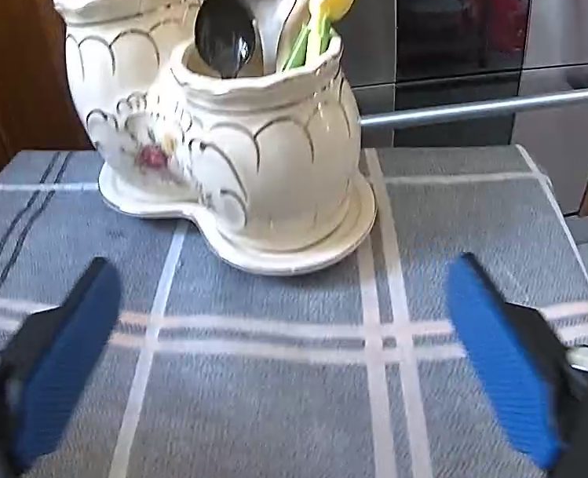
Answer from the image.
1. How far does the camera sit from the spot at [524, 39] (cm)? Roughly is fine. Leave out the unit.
56
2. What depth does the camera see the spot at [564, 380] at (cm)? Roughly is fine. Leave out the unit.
7
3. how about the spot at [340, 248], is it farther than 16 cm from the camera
yes
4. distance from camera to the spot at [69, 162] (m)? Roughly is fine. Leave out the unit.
0.36
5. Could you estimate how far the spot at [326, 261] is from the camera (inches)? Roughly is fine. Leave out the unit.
10
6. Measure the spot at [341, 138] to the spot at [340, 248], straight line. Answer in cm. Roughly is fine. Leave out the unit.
6
